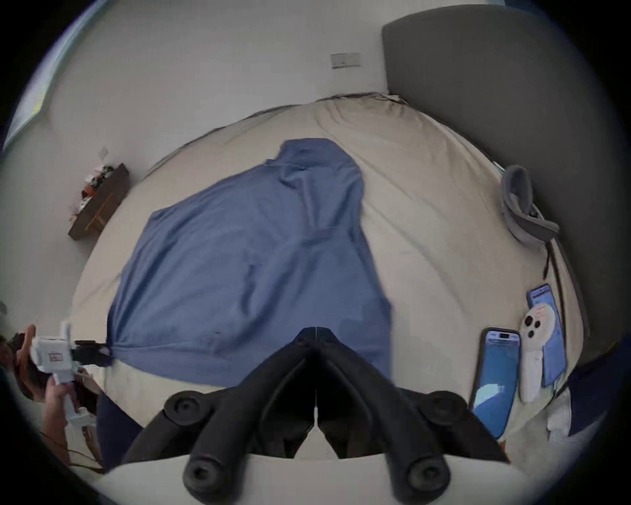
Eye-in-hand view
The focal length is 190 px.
Question: Does the gap between the lens and the spot at 378,392 exceed 2.8 centimetres? (yes/no)
Answer: yes

Question: Does the gap between the lens and the spot at 303,155 exceed 30 centimetres? (yes/no)
Answer: yes

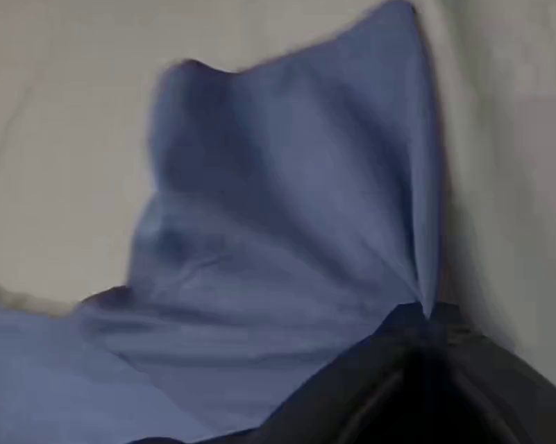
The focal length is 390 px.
Question: Does the gap between the lens and the spot at 441,151 exceed 6.9 centimetres? (yes/no)
Answer: yes

Question: Does the gap between the lens and the spot at 454,127 exceed 28 centimetres? (yes/no)
Answer: no

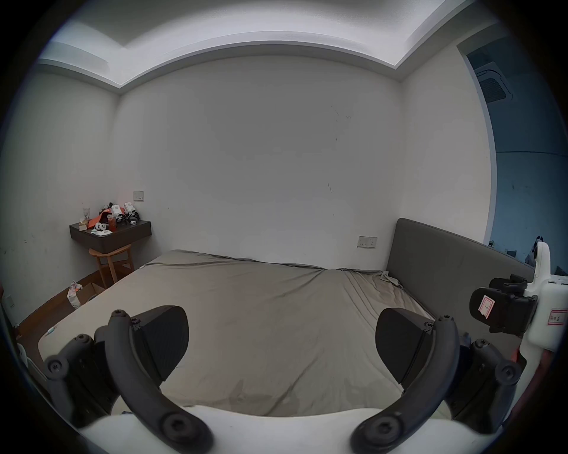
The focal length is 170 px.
Question: Does the gap between the lens and the spot at 203,347 exceed 24 centimetres? (yes/no)
Answer: yes

Question: Does the gap between the lens and the spot at 214,99 exceed 60 centimetres? (yes/no)
Answer: yes

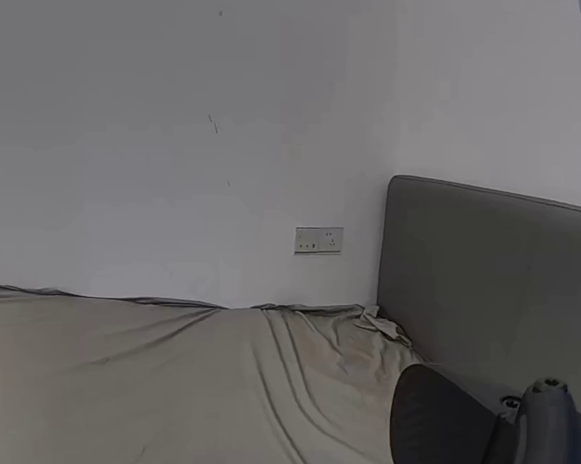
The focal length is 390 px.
Question: Does the gap between the lens and the spot at 10,352 exceed 40 centimetres? (yes/no)
Answer: yes

Question: Does the gap between the lens and the spot at 277,419 exceed 130 centimetres? (yes/no)
Answer: no

